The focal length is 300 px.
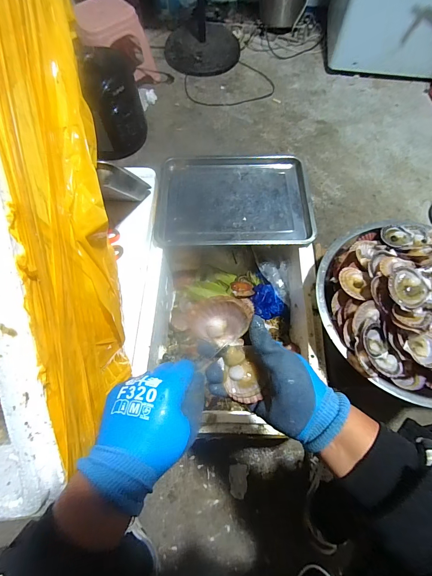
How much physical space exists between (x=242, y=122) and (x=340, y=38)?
59.4cm

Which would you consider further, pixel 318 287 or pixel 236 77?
pixel 236 77

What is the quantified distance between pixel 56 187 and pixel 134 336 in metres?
0.372

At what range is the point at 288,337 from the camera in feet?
2.560

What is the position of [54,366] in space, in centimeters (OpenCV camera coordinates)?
(-16.8, 8.2, 31.0)

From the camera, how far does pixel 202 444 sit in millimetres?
787

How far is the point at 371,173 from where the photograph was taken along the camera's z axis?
1.193m

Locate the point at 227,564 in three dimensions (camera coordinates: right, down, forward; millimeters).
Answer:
(26, 624, 671)

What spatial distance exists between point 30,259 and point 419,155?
58.23 inches

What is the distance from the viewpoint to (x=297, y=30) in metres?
1.576

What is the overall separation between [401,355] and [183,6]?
1993mm

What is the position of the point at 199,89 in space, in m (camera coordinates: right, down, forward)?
(-0.079, -0.945, 1.414)

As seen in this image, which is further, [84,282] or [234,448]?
[234,448]

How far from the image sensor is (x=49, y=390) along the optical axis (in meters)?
0.301

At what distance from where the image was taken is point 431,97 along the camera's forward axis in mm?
1389

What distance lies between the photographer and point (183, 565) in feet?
2.239

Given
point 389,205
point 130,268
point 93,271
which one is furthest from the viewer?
point 389,205

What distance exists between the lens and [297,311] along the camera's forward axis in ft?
2.335

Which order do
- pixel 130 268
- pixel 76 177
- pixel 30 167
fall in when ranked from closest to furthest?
1. pixel 30 167
2. pixel 76 177
3. pixel 130 268

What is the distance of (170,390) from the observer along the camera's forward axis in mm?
307

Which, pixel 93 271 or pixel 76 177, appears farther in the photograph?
pixel 93 271

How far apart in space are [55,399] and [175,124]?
1.305m

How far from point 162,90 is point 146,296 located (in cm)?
119.8
